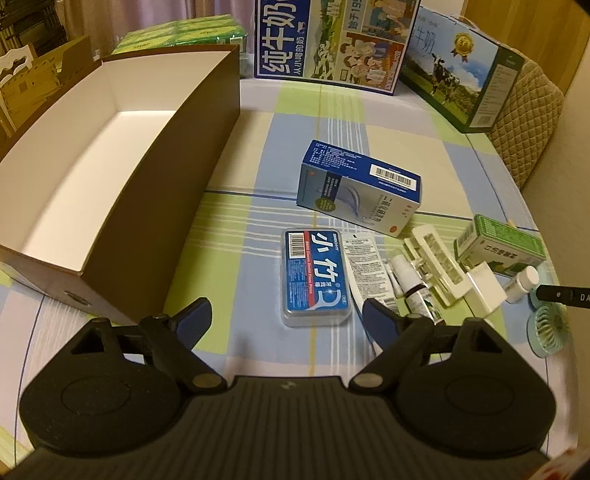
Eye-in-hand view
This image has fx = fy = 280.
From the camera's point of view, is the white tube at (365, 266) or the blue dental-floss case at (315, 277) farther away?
white tube

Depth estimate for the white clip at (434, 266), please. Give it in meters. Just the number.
0.238

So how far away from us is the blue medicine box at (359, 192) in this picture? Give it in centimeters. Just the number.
25.9

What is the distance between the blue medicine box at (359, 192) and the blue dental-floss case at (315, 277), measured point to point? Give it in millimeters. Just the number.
100

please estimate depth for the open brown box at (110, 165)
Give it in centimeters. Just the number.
31.9

